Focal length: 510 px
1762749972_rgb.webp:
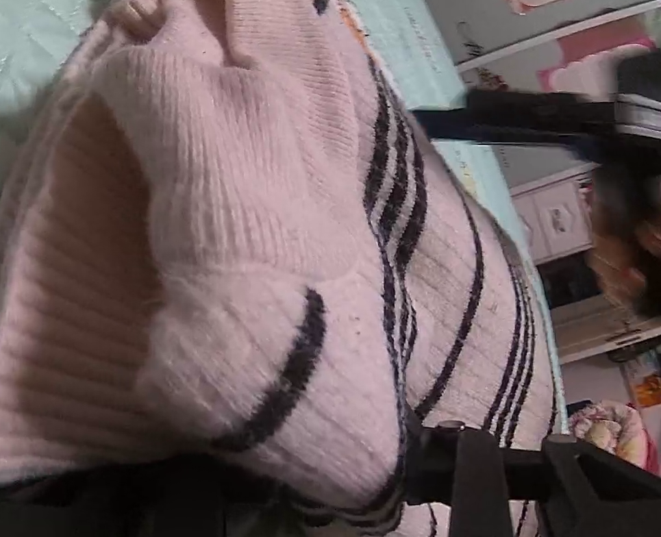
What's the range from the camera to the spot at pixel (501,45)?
2.2 m

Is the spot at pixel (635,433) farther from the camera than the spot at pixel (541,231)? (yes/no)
no

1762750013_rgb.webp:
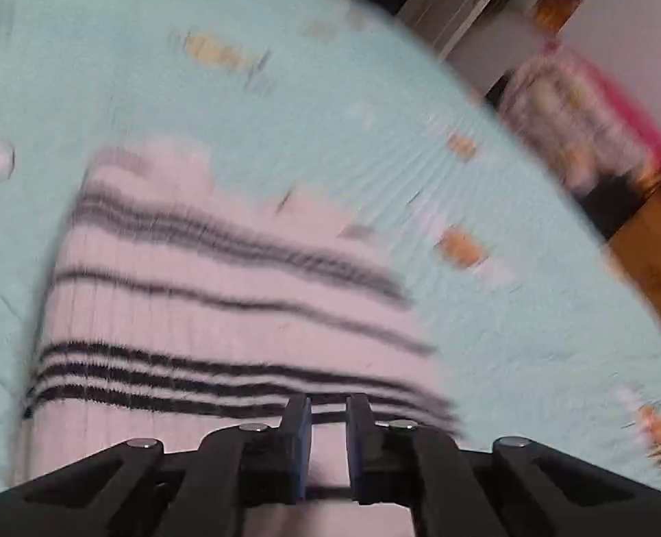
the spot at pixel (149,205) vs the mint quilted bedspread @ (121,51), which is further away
the mint quilted bedspread @ (121,51)

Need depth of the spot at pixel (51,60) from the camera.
0.4 m

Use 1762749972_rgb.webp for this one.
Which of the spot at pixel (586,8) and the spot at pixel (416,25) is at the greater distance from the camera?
the spot at pixel (586,8)

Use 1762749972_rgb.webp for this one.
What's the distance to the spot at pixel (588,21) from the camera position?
2.1 m

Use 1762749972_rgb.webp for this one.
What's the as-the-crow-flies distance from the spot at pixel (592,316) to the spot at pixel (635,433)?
1.6 m

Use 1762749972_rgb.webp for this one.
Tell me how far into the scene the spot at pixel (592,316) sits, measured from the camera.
3.1 m

